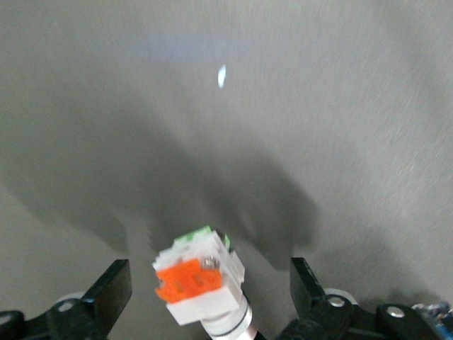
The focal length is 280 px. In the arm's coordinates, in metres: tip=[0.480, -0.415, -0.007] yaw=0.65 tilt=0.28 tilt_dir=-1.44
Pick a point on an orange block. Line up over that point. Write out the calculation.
Orange block: at (201, 284)
Where the gripper would land: (211, 276)
Error right in the image ~ 0.002 m
Error up in the image ~ 0.021 m (measured in the arm's xy plane; from this camera angle, the point appears below the landing spot)
Image right, in the arm's axes = (cos(yaw), sin(yaw)) = (cos(0.65), sin(0.65)) = (0.796, 0.605)
Image up, in the arm's axes = (-sin(yaw), cos(yaw)) = (-0.605, 0.796)
Move = error right * image right + error up * image up = 0.002 * (0.796, 0.605) + 0.021 * (-0.605, 0.796) = (-0.011, 0.018) m
Target = tip + move = (0.480, -0.415) + (-0.011, 0.018) = (0.469, -0.397) m
Distance to move = sqrt((-0.011)**2 + 0.018**2) = 0.021 m
Already lined up (within 0.02 m)? 0.021 >= 0.02, so no
